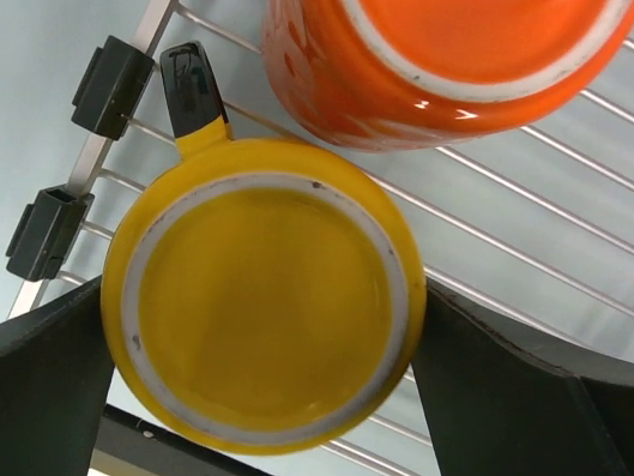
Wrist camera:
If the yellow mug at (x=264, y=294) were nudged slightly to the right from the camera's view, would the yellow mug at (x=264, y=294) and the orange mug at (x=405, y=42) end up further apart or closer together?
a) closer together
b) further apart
a
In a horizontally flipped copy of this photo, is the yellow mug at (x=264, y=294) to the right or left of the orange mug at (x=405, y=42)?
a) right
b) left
a
